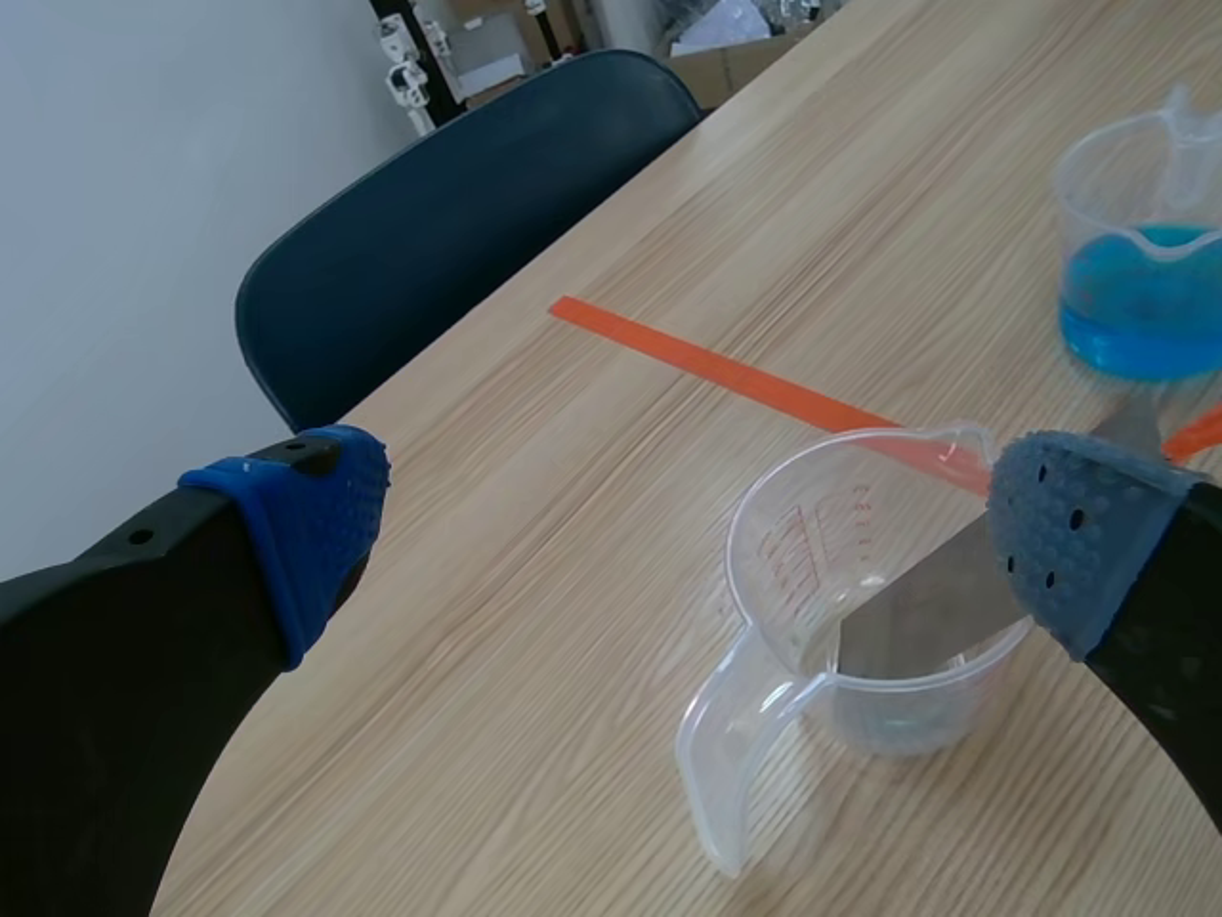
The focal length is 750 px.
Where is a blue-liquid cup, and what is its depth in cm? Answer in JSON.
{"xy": [1138, 186], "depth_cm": 34.2}
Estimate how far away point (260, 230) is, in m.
1.250
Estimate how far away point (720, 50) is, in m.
2.039
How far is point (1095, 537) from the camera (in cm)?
8.9
